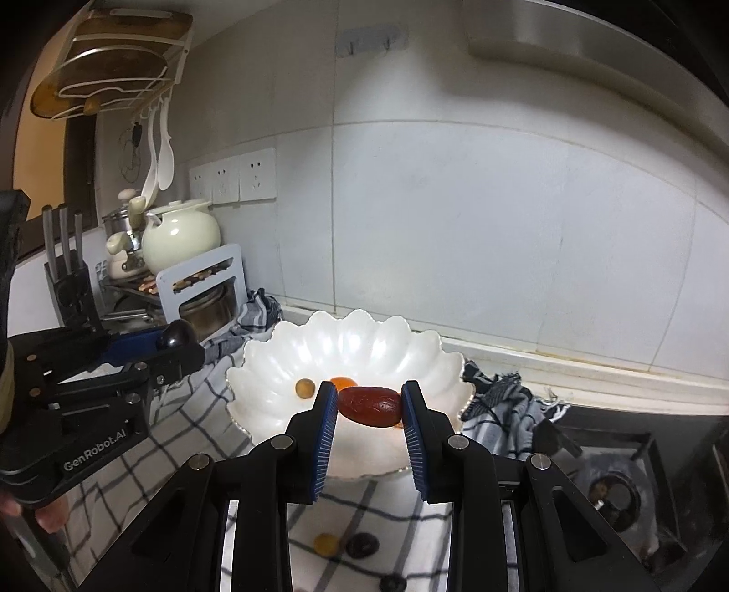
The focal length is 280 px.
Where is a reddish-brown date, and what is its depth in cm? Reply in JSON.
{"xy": [372, 405], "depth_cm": 11.7}
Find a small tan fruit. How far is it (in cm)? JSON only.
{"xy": [304, 387], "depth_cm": 34.3}
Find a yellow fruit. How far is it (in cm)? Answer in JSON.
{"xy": [326, 543], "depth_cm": 17.5}
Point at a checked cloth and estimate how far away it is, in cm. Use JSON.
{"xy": [192, 410], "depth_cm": 31.4}
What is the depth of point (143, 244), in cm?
36.7
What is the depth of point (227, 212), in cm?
48.1
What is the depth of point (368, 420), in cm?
11.7
